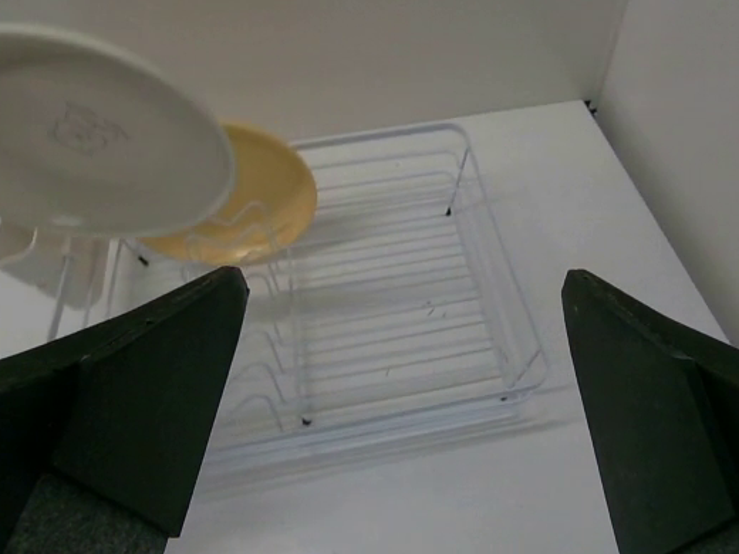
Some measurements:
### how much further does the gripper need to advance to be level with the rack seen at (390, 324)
20.5cm

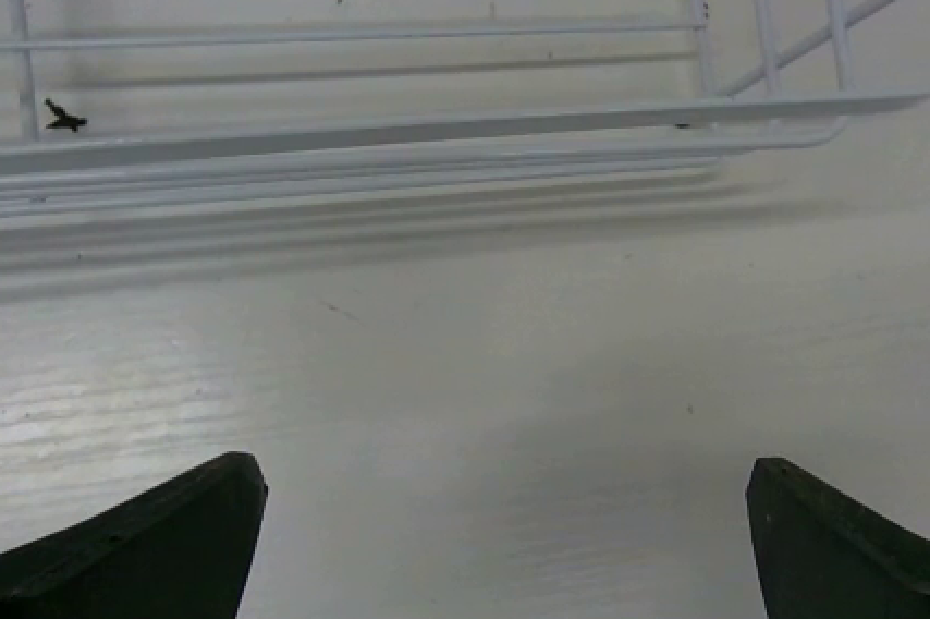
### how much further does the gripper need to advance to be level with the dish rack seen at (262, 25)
16.3cm

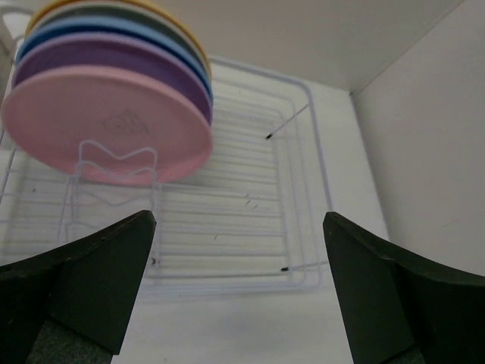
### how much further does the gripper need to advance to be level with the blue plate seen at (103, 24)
17.4cm

